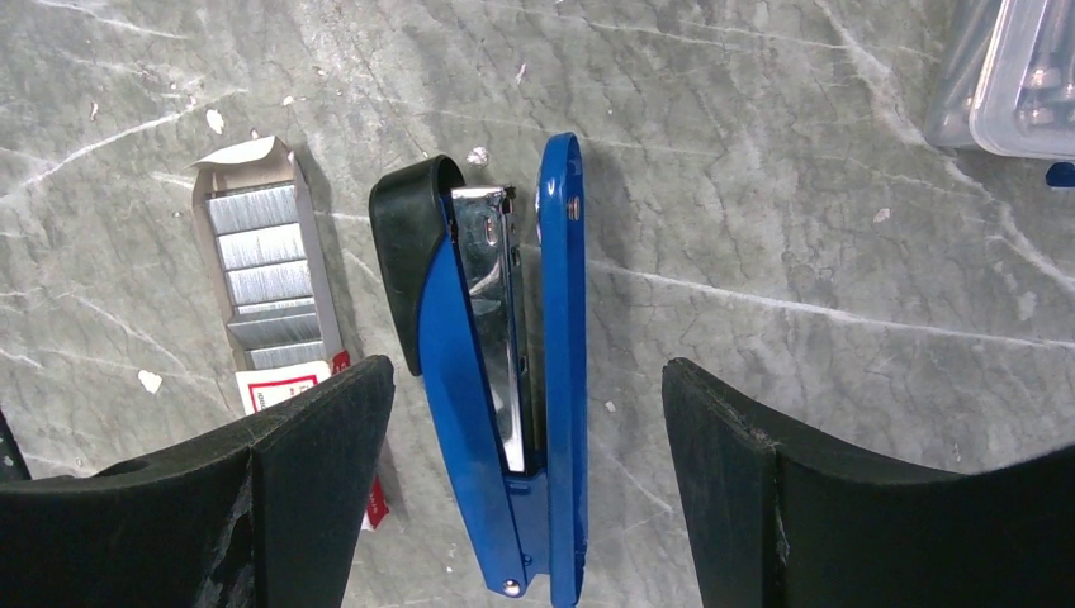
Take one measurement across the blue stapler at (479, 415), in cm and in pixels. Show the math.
Real span ≈ 12.9 cm
Endpoints: (476, 186), (482, 571)
Span in the image = √((482 - 476)² + (571 - 186)²) = 385 px
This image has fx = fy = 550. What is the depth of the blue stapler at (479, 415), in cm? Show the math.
Distance from the camera = focal length · real span / span in the image = 550 · 12.9 / 385 = 18.4 cm
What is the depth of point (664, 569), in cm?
20.8
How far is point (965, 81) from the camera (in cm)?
14.0
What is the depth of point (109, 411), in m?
0.223
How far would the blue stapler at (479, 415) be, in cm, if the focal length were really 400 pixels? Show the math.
Distance from the camera = focal length · real span / span in the image = 400 · 12.9 / 385 = 13.4 cm
